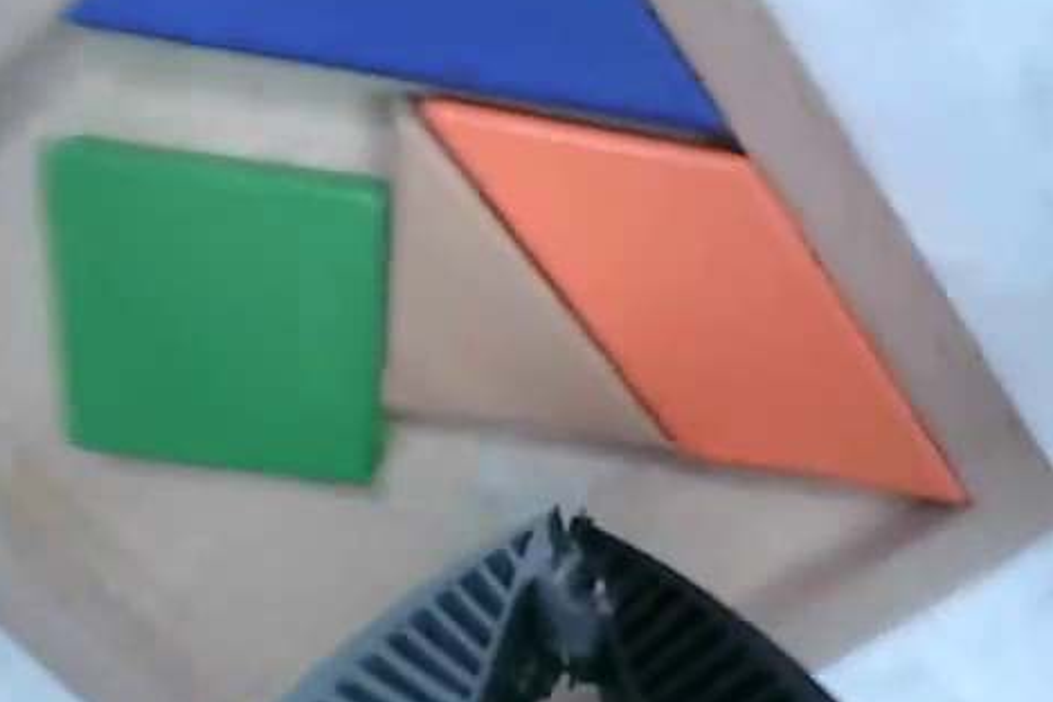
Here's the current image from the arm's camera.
Prompt: Which way along the image's horizontal axis does the green square at pixel <221, 311> need to go to meet the square wooden tray at pixel <894, 347>? Reply with left or right.
Response: right

Prompt: To place the square wooden tray at pixel <894, 347> at the orange parallelogram at pixel <691, 302>, which direction across the image would it travel, left or right?
Response: left

Prompt: Would a finger opening of 70 mm be too small for the green square at pixel <221, 311>? True or false?
Response: false

